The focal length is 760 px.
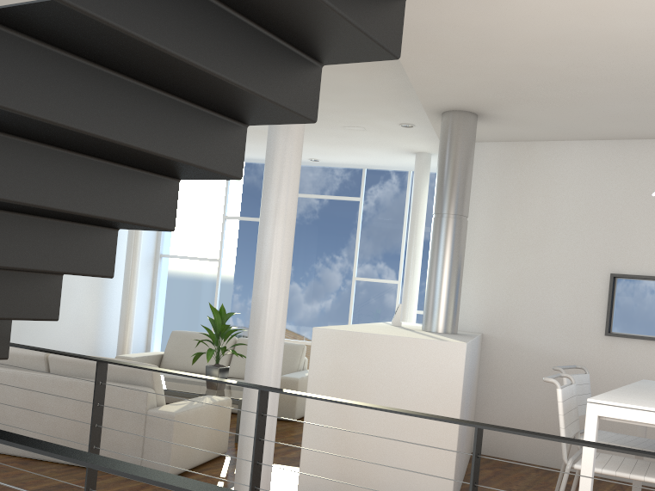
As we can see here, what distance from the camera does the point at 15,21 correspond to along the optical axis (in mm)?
1565

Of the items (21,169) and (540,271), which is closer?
(21,169)

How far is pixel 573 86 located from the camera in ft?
13.0

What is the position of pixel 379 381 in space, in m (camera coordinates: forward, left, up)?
(3.62, -0.25, -0.65)

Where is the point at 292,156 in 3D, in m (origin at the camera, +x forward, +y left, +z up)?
(3.10, 0.14, 0.36)

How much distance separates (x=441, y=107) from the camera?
4.66 meters

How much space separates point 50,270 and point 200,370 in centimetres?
437

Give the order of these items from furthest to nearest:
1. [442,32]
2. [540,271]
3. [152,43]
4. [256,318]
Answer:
1. [540,271]
2. [442,32]
3. [256,318]
4. [152,43]

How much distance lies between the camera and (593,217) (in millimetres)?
5039

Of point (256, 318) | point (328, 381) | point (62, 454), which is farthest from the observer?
point (328, 381)

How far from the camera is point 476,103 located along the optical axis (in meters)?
4.49

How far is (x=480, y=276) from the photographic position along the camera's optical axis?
5383 mm

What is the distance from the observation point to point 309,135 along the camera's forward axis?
22.5ft

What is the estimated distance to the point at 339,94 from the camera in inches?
211

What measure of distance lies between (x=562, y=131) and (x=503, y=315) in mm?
1294

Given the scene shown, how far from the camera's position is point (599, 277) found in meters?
4.97

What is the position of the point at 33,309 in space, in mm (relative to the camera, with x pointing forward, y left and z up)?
(2575, 987, -218)

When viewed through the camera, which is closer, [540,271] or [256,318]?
[256,318]

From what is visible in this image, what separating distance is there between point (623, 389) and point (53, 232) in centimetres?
231

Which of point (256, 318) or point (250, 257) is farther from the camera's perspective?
point (250, 257)

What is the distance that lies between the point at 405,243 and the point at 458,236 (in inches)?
138

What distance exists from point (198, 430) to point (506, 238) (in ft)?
8.33

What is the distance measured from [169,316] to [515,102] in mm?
5454
